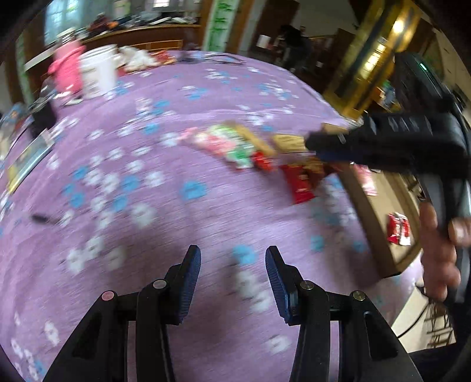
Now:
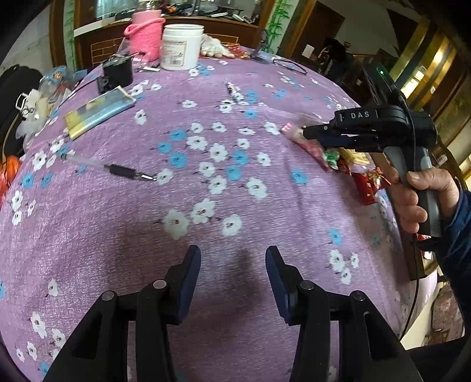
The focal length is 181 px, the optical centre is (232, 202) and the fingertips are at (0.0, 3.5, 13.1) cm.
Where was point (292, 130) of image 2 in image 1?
[193, 135]
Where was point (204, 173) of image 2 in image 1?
[95, 209]
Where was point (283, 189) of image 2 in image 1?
[171, 210]
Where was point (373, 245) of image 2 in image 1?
[312, 252]
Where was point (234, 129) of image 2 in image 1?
[130, 152]
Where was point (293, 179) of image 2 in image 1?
[185, 194]
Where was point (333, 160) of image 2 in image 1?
[242, 157]
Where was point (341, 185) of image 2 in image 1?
[261, 185]
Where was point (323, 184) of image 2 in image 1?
[231, 191]
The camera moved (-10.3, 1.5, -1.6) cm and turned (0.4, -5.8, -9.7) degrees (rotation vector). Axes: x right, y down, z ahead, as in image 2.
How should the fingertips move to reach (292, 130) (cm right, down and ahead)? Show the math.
Match in image 1: (193, 135)
Lens distortion: too large to triangulate
Depth by eye ≈ 24.1 cm
Right of the camera ≈ 8.8 cm
Down from the camera ≈ -10.6 cm
Offset = (right, down, depth) - fingertips = (8.8, -10.6, 24.1) - (0.0, 3.5, 13.1) = (8.8, -14.1, 11.0) cm
Is that point where the fingertips would close? no
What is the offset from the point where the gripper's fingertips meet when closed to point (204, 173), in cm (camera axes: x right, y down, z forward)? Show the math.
Match in image 1: (95, 209)
Lens distortion: too large to triangulate
Depth by eye ≈ 18.6 cm
Right of the camera = (x - centre x) * depth / focal length = (204 - 232) * 18.6 / 181 = -2.9 cm
Down from the camera = (y - centre y) * depth / focal length = (173 - 202) * 18.6 / 181 = -3.0 cm
Offset = (right, down, depth) - fingertips = (-2.9, -3.0, 18.6) - (0.0, 3.5, 13.1) = (-2.9, -6.5, 5.5) cm
Is that point where the fingertips would close? no
